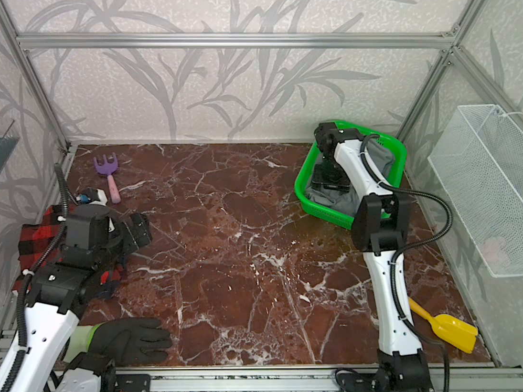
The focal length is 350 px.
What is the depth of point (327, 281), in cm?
92.9
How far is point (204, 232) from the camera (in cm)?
102.1
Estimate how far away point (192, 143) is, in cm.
126.2
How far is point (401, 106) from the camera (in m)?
1.184
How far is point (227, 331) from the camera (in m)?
0.847
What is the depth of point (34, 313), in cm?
47.8
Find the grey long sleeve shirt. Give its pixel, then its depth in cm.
(379, 153), 109.5 cm
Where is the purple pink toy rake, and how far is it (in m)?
(108, 167), 1.170 m
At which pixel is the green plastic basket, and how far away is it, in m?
(400, 151), 1.100 m
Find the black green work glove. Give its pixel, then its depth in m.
(94, 346), 0.814 m
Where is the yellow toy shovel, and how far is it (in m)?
(454, 332), 0.835 m
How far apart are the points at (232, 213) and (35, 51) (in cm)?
74.2
